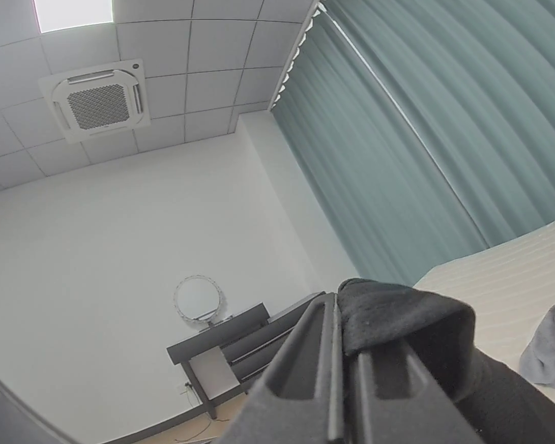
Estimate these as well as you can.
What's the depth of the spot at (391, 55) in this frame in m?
1.55
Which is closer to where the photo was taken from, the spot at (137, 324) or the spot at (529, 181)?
spot at (529, 181)
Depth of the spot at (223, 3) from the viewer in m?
1.70
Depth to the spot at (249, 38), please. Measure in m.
2.15
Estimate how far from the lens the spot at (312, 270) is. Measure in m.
2.92
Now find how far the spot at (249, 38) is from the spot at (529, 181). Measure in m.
2.59
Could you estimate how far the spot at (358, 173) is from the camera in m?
2.37
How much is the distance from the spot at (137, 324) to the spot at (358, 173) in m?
2.67
